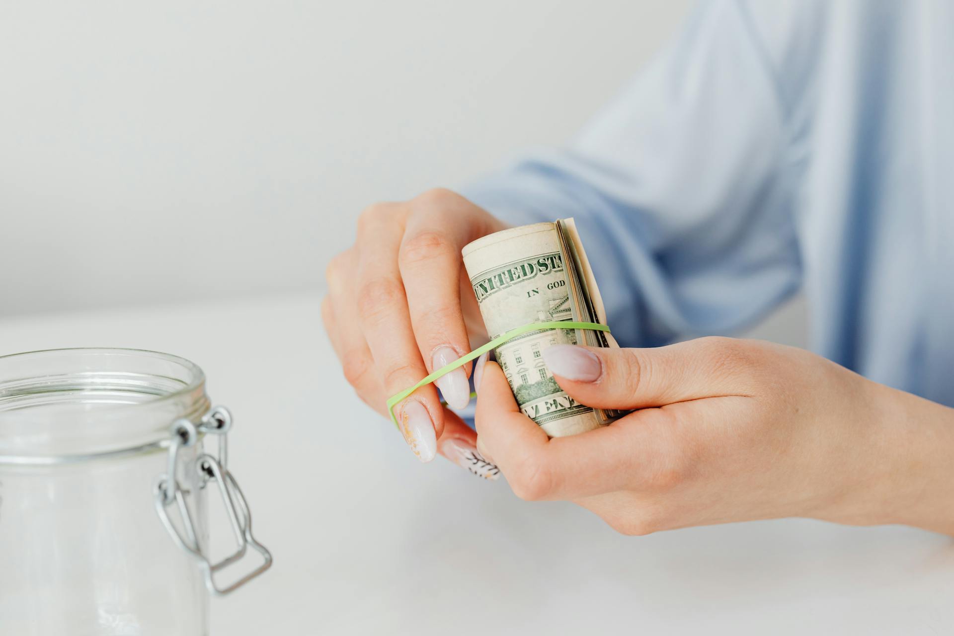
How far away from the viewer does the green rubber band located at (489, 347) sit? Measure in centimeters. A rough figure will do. It's roughly 35 cm from the lens.
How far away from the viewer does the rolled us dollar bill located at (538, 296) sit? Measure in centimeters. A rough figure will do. It's roughly 35 cm from the lens.
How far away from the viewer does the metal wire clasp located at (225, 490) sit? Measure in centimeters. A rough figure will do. It's roughly 30 cm from the lens.
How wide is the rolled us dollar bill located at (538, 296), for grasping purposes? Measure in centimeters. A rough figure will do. Approximately 4 cm.
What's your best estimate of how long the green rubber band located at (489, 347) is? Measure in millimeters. It measures roughly 72 mm.
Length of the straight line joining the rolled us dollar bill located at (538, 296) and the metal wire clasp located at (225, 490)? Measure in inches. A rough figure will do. Somewhere around 4 in.
